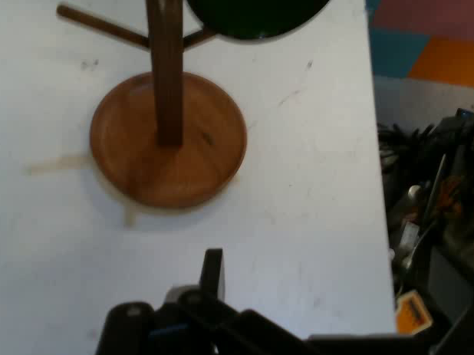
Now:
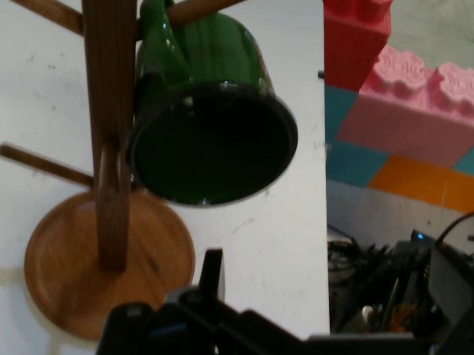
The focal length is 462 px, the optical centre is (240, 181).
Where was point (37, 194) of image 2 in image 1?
[89, 86]
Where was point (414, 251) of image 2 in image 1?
[461, 125]
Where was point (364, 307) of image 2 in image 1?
[411, 187]
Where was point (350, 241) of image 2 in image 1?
[392, 129]
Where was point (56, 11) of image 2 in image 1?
out of view
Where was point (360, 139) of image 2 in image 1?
[397, 24]
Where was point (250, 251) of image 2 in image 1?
[298, 121]
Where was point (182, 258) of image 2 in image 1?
[234, 130]
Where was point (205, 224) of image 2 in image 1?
[252, 100]
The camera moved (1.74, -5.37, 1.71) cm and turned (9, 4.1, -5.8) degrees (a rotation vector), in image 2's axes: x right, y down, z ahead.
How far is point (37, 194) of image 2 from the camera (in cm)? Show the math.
Match in image 1: (89, 86)
Lens distortion: small
With the camera's turn undone = (89, 86) rotated by (-9, -4.1, 5.8) degrees = (62, 142)
Shift in y = 142 − 194 = -52 px
Pixels from centre = 142 − 181 = -39 px
Depth = (focal length × move down − pixels from centre × move ahead) / shift = (462 × (-5.37) − (-39) × 1.71) / (-52) = (-2480.94 − (-66.69)) / (-52) = -2414.25 / (-52) = 46.4 cm
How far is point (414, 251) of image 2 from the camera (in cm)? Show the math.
Match in image 1: (461, 125)
Lens distortion: small
With the camera's turn undone = (461, 125) rotated by (-9, -4.1, 5.8) degrees = (422, 219)
Shift in y = 219 − 251 = -32 px
Pixels from centre = 219 − 181 = 38 px
Depth = (focal length × move down − pixels from centre × move ahead) / shift = (462 × (-5.37) − 38 × 1.71) / (-32) = (-2480.94 − 64.98) / (-32) = -2545.92 / (-32) = 79.6 cm
